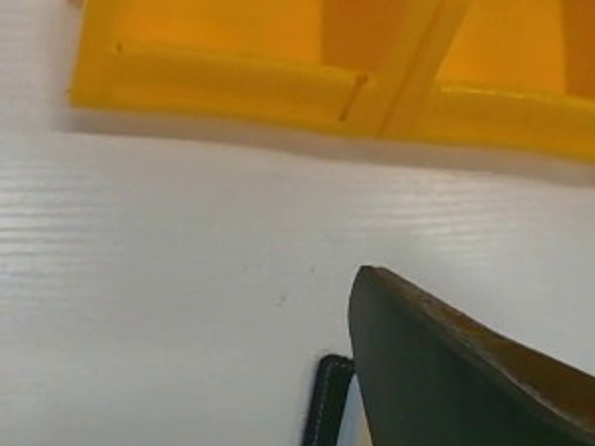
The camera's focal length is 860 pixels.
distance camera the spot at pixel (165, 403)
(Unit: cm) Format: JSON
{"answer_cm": 32.1}

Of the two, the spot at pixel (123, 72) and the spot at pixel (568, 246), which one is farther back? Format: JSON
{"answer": "spot at pixel (568, 246)"}

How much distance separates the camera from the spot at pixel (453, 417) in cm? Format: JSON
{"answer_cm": 10.5}

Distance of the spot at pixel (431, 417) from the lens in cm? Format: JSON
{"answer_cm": 11.2}

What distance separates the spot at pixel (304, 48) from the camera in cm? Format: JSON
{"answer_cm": 36.0}

